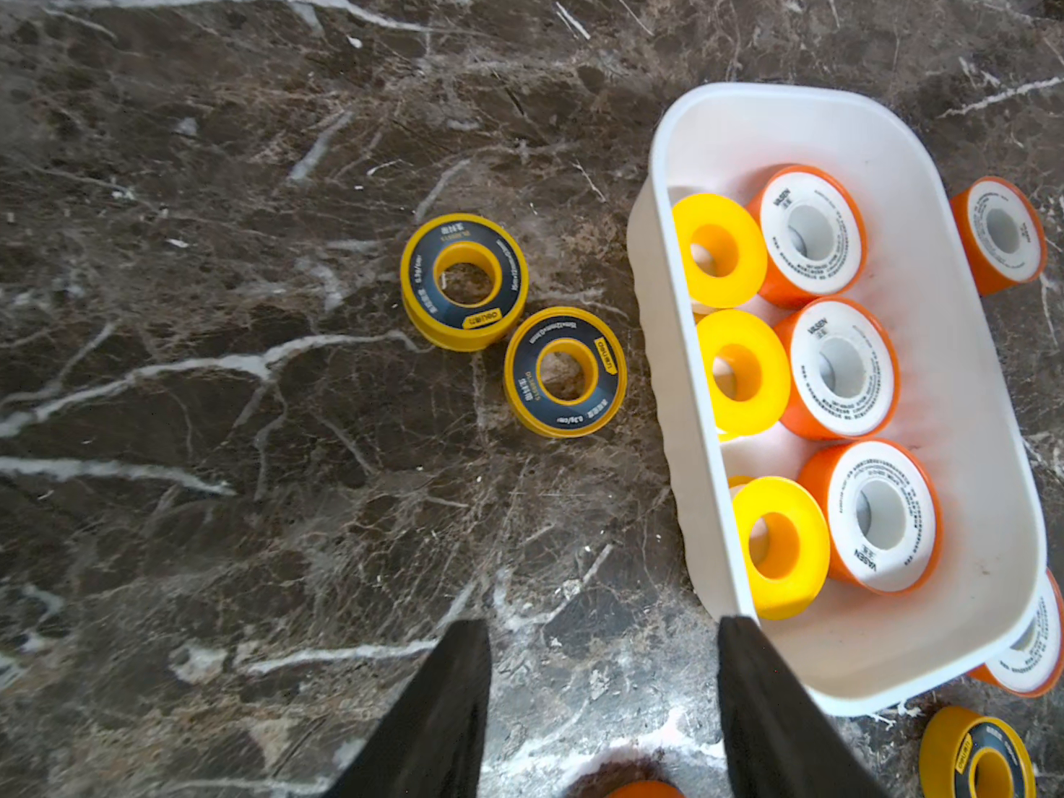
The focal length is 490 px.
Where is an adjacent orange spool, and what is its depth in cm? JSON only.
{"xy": [998, 219], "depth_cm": 33.3}
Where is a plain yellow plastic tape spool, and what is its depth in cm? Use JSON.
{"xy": [714, 226], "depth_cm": 24.8}
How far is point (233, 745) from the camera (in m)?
0.172
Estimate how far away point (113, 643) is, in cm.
16.7
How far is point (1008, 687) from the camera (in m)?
0.247
